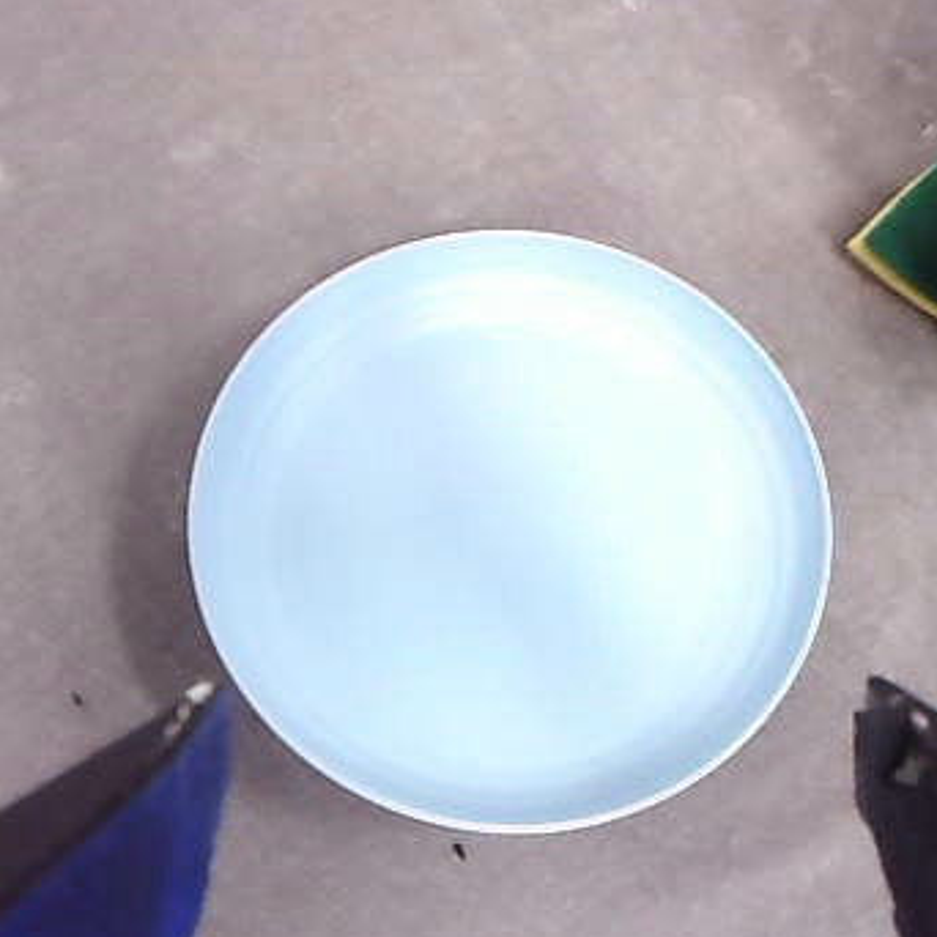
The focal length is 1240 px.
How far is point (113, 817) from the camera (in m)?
0.088
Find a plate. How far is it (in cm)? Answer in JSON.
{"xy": [508, 497], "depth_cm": 41.2}
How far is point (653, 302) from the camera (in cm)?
43.0
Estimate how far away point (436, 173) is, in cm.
47.0
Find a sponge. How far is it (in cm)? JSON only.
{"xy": [935, 245], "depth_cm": 44.2}
